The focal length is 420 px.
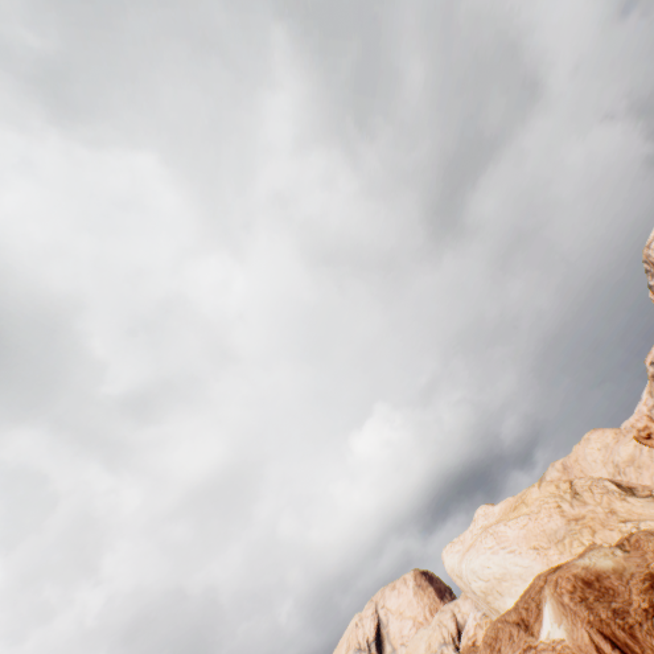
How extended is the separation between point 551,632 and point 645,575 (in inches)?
222

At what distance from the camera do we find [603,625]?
17.7 m

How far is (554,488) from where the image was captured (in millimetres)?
30719

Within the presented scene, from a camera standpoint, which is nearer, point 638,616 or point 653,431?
point 638,616

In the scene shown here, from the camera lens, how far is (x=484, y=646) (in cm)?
2248

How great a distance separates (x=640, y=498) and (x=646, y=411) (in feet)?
105

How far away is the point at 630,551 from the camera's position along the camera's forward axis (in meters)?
20.4

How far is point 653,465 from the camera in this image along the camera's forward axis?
5423cm

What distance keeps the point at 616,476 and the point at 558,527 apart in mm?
42042

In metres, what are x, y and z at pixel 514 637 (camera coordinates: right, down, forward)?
(9.25, 15.07, 20.24)

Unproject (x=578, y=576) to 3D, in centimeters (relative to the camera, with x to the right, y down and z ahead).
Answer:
(1227, 1207, 1983)

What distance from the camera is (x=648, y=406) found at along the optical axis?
52.3 m

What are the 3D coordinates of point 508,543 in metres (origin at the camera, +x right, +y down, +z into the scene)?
(13.68, 16.11, 30.89)

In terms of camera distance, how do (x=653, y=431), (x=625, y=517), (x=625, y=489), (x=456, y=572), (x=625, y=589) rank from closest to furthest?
1. (x=625, y=589)
2. (x=625, y=517)
3. (x=625, y=489)
4. (x=456, y=572)
5. (x=653, y=431)

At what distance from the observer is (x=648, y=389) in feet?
176

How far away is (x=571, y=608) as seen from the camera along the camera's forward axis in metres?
18.7

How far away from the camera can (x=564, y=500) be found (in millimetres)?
29573

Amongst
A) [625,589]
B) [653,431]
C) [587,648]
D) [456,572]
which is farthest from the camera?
[653,431]

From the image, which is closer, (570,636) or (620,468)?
(570,636)

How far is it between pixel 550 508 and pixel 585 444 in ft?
164

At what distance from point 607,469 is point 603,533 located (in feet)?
147

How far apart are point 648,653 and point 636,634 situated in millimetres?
676

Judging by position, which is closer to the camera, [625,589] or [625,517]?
[625,589]
